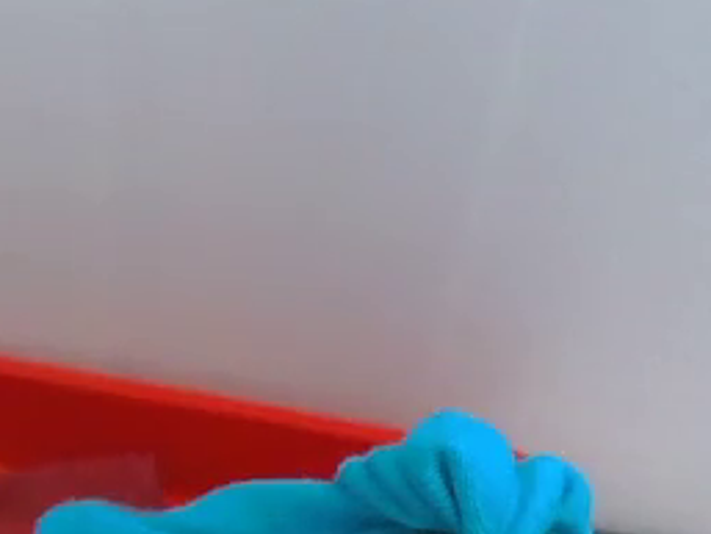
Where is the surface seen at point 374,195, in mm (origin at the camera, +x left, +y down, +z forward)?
(-11, -35, 553)

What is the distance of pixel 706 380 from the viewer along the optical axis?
59.6cm

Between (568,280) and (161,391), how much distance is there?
0.235 m

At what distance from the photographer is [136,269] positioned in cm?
59.5

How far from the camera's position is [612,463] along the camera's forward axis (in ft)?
2.116

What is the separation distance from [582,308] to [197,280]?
206 mm

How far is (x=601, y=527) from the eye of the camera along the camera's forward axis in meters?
0.679

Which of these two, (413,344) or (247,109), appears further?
(413,344)

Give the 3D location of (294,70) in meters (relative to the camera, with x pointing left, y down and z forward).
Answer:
(0.026, -0.088, 0.518)

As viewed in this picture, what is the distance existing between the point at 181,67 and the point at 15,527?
23.3cm

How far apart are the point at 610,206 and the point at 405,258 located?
0.109m

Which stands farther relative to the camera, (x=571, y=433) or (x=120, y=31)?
(x=571, y=433)

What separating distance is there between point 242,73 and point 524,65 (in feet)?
0.422

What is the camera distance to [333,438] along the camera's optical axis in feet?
1.998

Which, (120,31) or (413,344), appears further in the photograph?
(413,344)

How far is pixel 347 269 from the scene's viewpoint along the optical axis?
582 mm

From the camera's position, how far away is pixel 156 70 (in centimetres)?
52.5

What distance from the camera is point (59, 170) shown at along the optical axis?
56.3cm

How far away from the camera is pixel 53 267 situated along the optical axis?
0.601 m

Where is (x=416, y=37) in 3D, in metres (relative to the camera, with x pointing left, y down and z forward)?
(-0.028, -0.101, 0.501)

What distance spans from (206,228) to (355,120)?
0.102m
